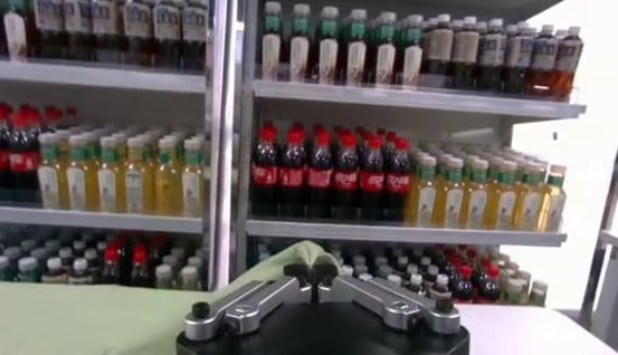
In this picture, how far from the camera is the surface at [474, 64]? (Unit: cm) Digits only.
99.4
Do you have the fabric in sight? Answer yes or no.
Yes
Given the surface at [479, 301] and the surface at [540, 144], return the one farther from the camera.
surface at [540, 144]
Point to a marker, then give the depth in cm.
No marker in view
